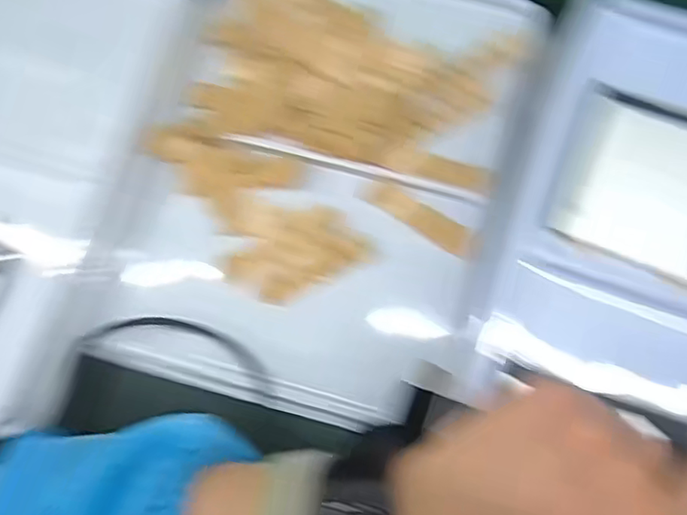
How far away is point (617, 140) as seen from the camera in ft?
1.07

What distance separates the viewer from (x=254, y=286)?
40.4 centimetres

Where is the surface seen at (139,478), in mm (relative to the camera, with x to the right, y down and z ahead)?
(-87, 94, 267)

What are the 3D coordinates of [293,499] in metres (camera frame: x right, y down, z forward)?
(-0.020, 0.100, 0.255)

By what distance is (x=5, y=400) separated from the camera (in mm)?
371

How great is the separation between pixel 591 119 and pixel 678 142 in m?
0.05

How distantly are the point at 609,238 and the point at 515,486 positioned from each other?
157mm

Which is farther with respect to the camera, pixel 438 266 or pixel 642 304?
pixel 438 266

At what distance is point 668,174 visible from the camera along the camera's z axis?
0.31 meters

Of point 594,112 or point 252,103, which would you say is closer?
point 594,112

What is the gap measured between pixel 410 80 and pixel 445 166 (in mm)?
73

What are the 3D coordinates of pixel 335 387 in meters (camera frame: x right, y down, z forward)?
(-0.004, 0.081, 0.382)

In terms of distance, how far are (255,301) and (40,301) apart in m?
0.13

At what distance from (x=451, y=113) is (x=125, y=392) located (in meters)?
0.30

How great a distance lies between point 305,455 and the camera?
26.8cm

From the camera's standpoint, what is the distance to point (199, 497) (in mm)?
267

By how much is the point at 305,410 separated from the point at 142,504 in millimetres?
133

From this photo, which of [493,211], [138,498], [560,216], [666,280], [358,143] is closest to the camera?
[138,498]

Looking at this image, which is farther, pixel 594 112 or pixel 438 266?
pixel 438 266

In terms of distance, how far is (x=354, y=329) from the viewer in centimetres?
38.9

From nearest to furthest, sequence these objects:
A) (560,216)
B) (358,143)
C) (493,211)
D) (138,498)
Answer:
(138,498) < (560,216) < (493,211) < (358,143)

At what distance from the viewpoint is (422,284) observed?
386 millimetres

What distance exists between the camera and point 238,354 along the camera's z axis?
39.4 cm
